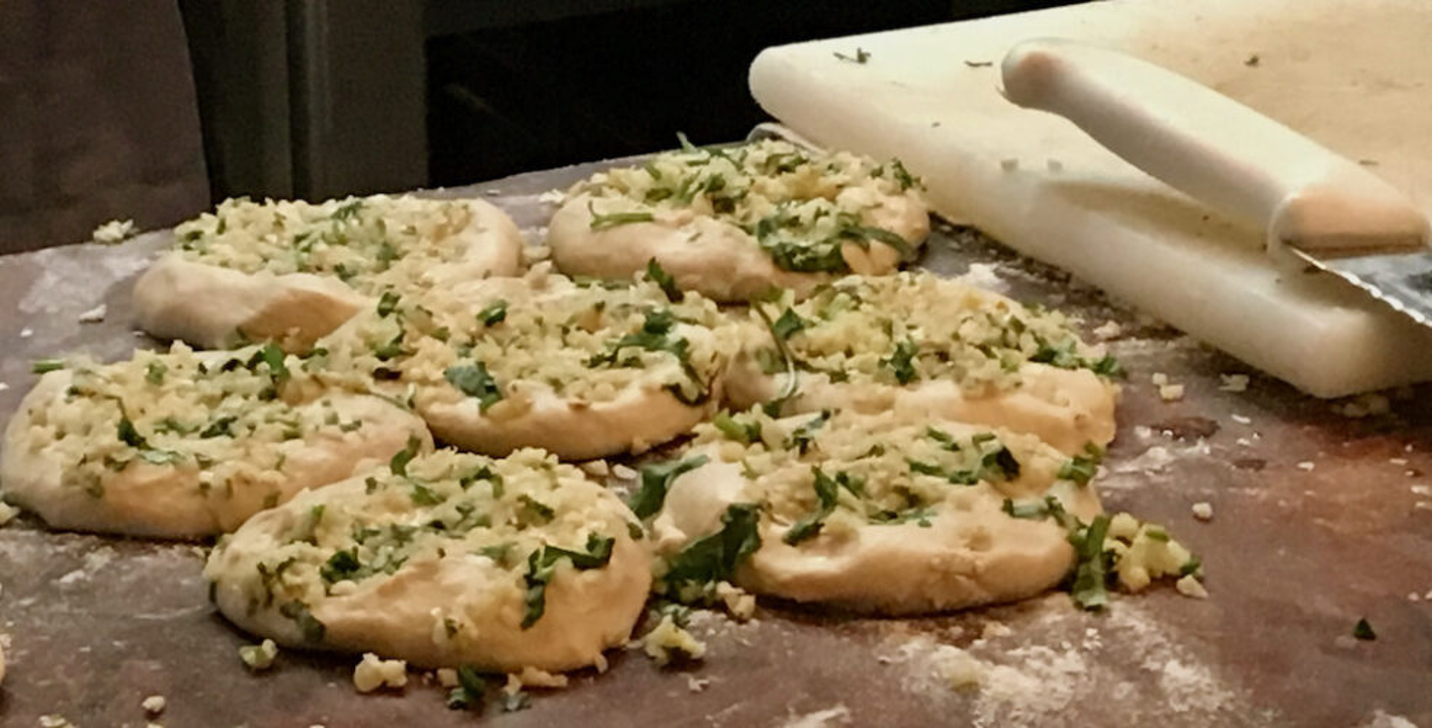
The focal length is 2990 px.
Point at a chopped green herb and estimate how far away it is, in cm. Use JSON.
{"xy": [715, 551], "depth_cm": 72.9}
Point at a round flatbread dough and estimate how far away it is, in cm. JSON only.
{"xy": [869, 511], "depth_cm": 73.4}
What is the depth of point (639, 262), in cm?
88.7
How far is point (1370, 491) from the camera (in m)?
0.78
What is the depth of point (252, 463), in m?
0.75
